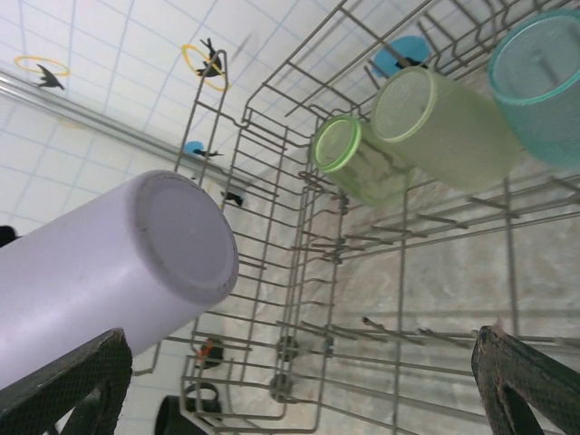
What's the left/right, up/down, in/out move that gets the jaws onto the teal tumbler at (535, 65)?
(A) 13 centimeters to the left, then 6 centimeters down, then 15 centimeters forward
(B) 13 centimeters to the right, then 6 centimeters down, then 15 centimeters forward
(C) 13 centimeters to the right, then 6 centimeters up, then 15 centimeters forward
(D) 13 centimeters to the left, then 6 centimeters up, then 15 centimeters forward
(C) 13 centimeters to the right, then 6 centimeters up, then 15 centimeters forward
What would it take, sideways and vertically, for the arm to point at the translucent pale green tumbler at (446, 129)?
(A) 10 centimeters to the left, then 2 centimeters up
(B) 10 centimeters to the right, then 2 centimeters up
(B) 10 centimeters to the right, then 2 centimeters up
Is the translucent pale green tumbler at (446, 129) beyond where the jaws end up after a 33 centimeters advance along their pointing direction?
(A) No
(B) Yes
(A) No
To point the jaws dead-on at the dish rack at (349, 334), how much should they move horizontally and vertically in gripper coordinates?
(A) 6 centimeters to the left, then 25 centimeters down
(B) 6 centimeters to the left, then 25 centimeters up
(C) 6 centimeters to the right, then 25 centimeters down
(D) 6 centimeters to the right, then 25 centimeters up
(C) 6 centimeters to the right, then 25 centimeters down
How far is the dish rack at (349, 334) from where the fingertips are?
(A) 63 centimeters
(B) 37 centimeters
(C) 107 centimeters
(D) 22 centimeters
(B) 37 centimeters
